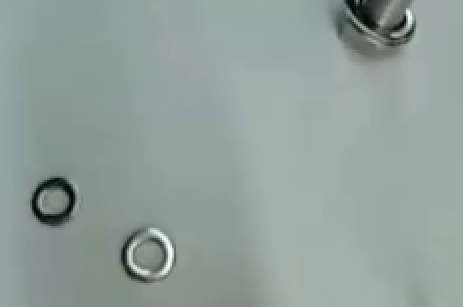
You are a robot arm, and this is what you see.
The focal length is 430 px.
will need to grip the silver washer @ (x=150, y=235), how wide is it
Answer: ~0.7 in
